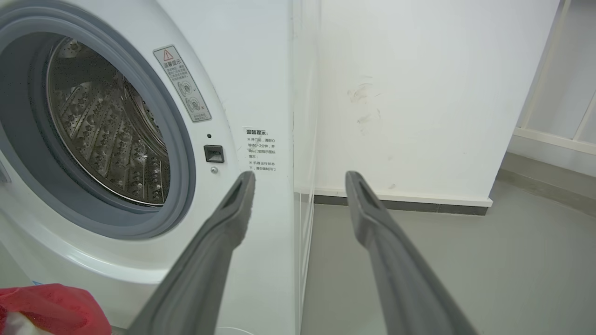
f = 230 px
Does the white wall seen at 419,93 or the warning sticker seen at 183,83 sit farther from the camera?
Looks like the white wall.
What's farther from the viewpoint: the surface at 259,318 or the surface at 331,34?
The surface at 331,34 is further.
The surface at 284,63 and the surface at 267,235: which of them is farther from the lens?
The surface at 267,235, I'd say.
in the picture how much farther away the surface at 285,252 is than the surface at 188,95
59 mm more distance.
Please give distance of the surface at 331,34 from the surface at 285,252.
Around 685 mm, point to point.
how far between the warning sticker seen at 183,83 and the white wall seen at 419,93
approx 734 mm
